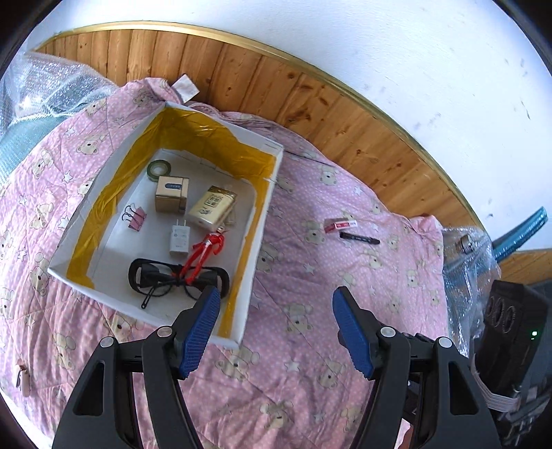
distance camera to pixel column 420, row 125 ... 0.367 meters
sensor-to-box at column 262, row 207 distance ... 0.280 meters
camera depth of pixel column 305, row 102 ... 0.401 meters
pixel column 339, row 57 depth ... 0.299 meters
pixel column 145, row 294 observed depth ... 0.250 meters
depth to pixel column 206, row 385 ... 0.233 meters
estimated depth of pixel column 379, row 396 ... 0.043 meters
